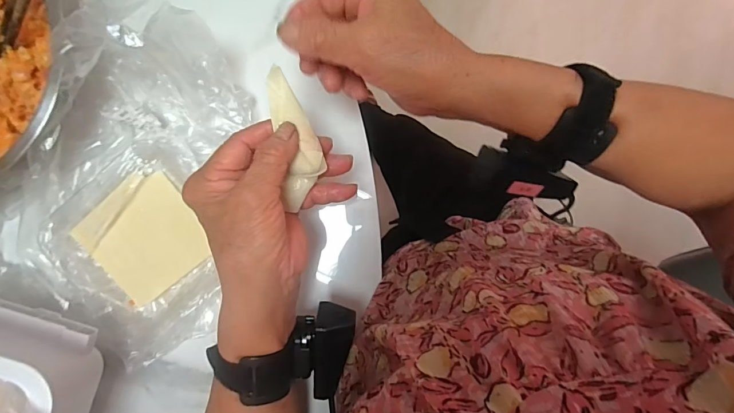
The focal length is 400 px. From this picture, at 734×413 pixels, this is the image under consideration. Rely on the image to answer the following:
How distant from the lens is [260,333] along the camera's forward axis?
259mm

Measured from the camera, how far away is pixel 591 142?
0.245 m

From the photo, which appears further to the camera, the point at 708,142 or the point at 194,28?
the point at 194,28

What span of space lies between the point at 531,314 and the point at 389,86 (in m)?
0.151

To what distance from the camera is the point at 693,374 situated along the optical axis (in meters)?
0.170

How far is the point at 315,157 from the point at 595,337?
7.48 inches

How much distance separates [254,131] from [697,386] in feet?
0.857

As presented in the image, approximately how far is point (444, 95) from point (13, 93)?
0.350 metres

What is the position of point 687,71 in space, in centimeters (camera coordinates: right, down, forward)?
(85.9, -36.2, 108.6)

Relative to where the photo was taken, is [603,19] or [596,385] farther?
[603,19]

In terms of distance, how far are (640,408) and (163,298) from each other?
0.345 m

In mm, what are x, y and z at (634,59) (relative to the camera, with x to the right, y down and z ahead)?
(711, -391, 1078)

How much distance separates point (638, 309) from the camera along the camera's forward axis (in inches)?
8.58

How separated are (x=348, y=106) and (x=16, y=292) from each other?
0.320 m

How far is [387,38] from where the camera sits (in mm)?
217

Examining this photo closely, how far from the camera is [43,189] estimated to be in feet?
1.081

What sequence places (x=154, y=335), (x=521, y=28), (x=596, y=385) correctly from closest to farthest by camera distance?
(x=596, y=385)
(x=154, y=335)
(x=521, y=28)

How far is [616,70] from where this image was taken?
1.065 metres

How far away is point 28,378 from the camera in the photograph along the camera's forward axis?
0.239 m

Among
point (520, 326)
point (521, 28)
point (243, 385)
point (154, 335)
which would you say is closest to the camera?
point (520, 326)

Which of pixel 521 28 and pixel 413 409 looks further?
pixel 521 28

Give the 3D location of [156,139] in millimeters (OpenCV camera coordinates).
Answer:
(-179, -57, 343)

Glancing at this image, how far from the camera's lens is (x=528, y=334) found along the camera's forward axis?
21.5cm
